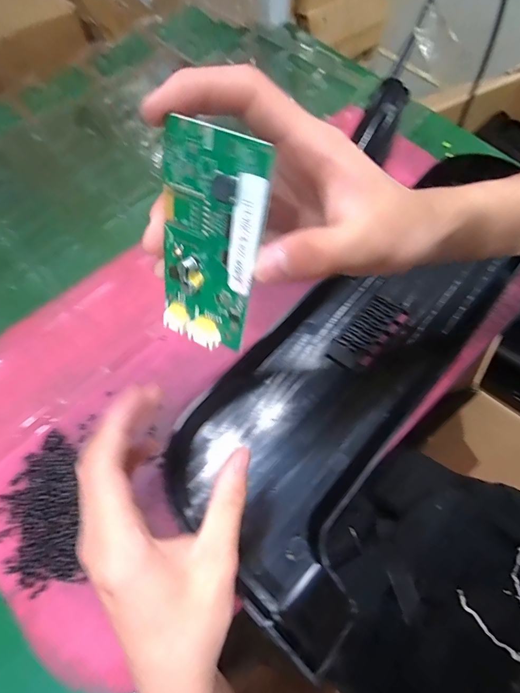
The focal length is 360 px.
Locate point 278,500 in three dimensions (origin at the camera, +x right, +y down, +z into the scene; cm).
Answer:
(1.6, 13.0, 30.7)

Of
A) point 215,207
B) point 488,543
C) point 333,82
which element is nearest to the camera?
point 215,207

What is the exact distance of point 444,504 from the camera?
446mm

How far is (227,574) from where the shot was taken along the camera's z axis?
0.601ft

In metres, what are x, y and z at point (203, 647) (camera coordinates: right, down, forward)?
(-0.027, 0.143, 0.173)

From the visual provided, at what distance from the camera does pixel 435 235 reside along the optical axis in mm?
178

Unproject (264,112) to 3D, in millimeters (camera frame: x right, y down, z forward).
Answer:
(2, -95, 147)

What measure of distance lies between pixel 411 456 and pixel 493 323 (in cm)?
21.9

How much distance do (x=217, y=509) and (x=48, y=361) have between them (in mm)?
253

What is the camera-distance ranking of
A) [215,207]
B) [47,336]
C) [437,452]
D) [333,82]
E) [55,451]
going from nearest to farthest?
[215,207]
[55,451]
[47,336]
[333,82]
[437,452]

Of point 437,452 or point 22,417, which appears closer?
point 22,417

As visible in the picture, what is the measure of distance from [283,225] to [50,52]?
1635mm

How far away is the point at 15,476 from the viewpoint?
0.309 meters

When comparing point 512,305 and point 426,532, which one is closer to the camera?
point 512,305

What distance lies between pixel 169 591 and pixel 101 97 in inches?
25.19

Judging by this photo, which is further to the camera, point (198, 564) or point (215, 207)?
point (198, 564)

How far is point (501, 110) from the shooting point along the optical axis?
1.406 metres

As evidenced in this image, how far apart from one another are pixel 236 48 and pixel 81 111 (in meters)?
0.251

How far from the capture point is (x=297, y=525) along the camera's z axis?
0.968 ft

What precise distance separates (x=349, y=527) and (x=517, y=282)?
34.2cm

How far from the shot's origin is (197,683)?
0.174m

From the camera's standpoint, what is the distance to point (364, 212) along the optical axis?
0.156m

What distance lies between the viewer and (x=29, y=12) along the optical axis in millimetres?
1369
